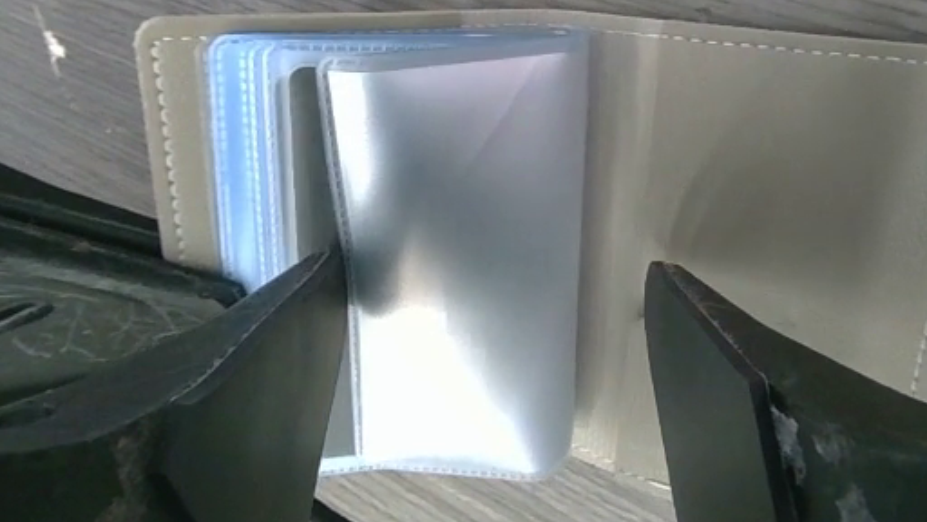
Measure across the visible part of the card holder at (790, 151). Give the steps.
Physical size ≈ 10.3 cm
Opposite edges: (619, 17), (619, 470)
Size in the image = 470 - 17 = 453 px
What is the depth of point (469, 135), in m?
0.141
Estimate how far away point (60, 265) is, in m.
0.141
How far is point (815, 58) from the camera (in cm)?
14.5
